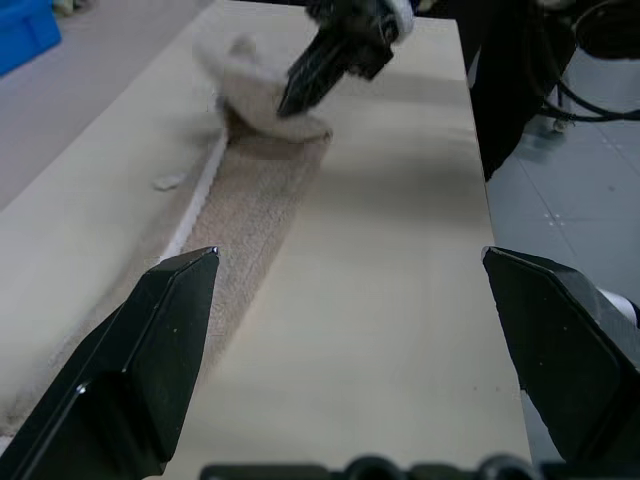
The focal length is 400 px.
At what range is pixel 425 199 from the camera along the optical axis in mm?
324

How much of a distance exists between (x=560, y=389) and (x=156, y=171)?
32.9cm

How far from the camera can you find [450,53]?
51.9 cm

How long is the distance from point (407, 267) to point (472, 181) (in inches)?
4.68

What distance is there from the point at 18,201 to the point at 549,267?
371 mm

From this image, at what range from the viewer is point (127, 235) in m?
0.284

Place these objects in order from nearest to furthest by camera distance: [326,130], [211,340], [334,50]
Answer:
[211,340] < [334,50] < [326,130]

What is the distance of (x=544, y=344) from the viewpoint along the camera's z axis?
7.6 centimetres

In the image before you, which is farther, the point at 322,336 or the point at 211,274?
the point at 322,336

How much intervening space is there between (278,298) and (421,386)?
10.2cm

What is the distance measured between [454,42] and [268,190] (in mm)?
397

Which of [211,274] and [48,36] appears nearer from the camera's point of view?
[211,274]

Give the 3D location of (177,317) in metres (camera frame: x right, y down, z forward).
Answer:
(-0.027, 0.014, 0.074)

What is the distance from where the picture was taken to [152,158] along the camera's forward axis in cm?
34.4

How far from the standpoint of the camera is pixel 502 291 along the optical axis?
0.311 ft

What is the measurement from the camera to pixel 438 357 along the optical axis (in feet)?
0.767

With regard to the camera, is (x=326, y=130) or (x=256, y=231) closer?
(x=256, y=231)

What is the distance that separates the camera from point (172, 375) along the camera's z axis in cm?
7.1

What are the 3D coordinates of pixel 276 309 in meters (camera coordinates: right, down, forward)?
(-0.027, 0.043, 0.252)

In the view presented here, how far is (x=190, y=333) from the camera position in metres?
0.081

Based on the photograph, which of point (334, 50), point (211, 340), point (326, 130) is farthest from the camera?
point (326, 130)

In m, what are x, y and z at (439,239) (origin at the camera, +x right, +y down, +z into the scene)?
(0.090, -0.002, 0.295)

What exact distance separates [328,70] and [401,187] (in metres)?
0.110
